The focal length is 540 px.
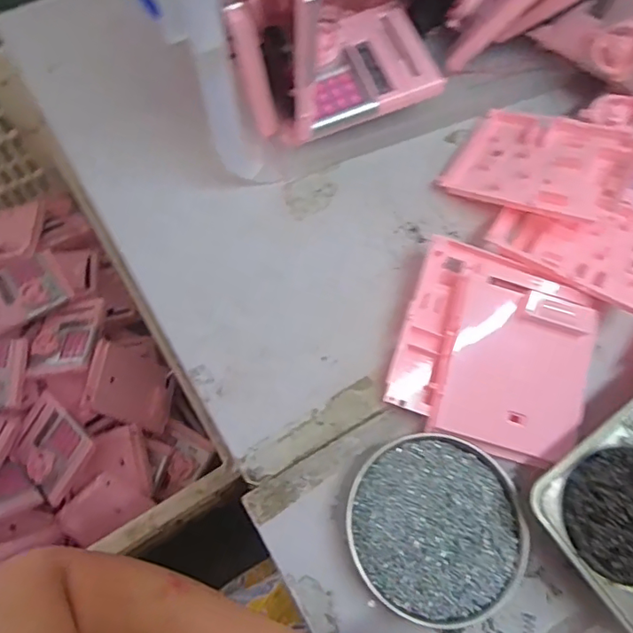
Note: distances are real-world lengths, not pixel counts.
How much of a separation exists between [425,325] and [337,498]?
16.4 cm

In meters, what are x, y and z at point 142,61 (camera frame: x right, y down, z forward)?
(-0.175, -0.256, 0.534)

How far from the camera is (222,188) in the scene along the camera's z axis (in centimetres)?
52.0

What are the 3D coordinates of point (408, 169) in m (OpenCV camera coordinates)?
(0.095, -0.153, 0.564)

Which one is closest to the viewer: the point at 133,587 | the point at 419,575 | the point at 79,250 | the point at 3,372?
the point at 133,587

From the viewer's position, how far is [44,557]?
345 millimetres

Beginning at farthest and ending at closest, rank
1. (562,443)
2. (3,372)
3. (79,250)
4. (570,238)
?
(79,250)
(3,372)
(570,238)
(562,443)

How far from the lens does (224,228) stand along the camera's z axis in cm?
51.0

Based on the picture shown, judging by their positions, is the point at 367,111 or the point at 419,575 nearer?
the point at 419,575

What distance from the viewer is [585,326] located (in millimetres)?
466

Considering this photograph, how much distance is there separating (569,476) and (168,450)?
739 millimetres

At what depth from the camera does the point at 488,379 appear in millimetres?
458

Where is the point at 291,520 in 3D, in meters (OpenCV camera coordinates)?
(-0.020, 0.164, 0.432)

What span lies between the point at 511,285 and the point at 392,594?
0.867 feet

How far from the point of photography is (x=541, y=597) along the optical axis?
42.8 centimetres

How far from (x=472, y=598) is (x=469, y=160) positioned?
0.409m

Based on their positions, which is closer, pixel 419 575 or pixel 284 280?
pixel 419 575

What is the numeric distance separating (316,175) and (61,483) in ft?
2.297

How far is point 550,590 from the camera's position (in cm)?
43.3

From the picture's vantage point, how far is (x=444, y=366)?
0.462 meters

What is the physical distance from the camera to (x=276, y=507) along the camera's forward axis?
1.421ft

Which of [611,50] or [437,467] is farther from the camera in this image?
[611,50]

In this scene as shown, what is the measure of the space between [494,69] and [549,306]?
0.276 meters
